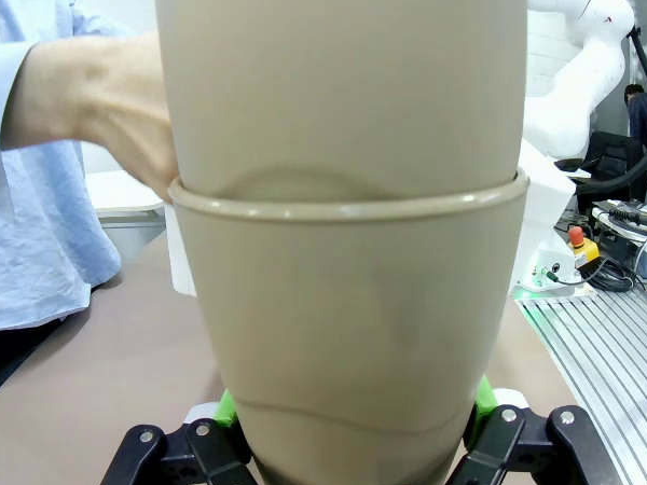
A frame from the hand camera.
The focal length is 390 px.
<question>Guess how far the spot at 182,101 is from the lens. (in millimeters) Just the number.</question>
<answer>61</answer>
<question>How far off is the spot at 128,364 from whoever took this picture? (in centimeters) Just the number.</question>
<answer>37.6</answer>
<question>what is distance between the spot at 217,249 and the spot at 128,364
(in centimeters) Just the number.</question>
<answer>38.9</answer>
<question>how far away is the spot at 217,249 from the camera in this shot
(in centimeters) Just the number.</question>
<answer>6.6</answer>
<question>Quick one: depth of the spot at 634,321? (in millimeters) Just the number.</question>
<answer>615</answer>
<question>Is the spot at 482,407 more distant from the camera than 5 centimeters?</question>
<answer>Yes.</answer>
